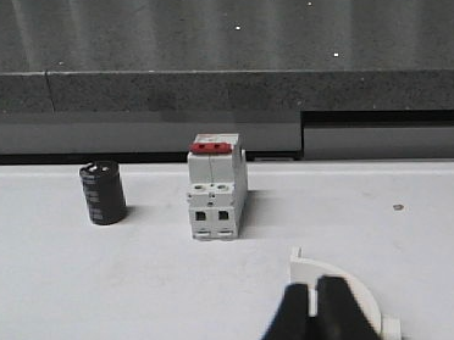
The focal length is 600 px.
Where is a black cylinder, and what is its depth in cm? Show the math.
Location: (101, 183)
Edges: (97, 162), (111, 223)
Span in pixels = √((111 − 97)² + (223 − 162)²) = 63 px
True span ≈ 5.1 cm
Distance from the camera = focal length × true span ÷ span in pixels = 600 × 5.1 ÷ 63 = 48.6 cm
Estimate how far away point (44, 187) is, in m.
0.56
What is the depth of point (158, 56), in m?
0.58
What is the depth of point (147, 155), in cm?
59.3
